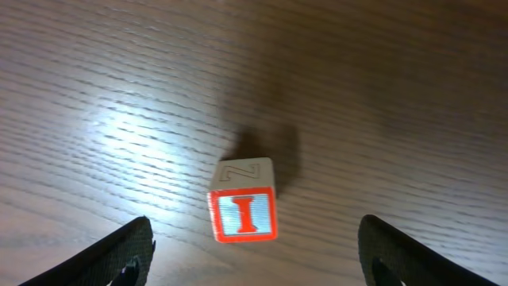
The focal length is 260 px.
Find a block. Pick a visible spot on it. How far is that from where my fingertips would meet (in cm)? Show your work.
Where the fingertips would meet: at (251, 236), depth ≈ 9.5 cm
Block: at (242, 206), depth ≈ 11.7 cm
Ahead = object depth - fingertip depth = 11.7 - 9.5 = 2.2 cm
Right of the fingertips ≈ -0.4 cm
Down from the fingertips ≈ -0.6 cm
Straight-line distance = sqrt(ahead^2 + right^2 + down^2) = sqrt(2.2^2 + (-0.4)^2 + (-0.6)^2) = 2.3 cm
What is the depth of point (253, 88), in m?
0.13
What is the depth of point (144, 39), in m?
0.12
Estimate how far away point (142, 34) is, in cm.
12.1
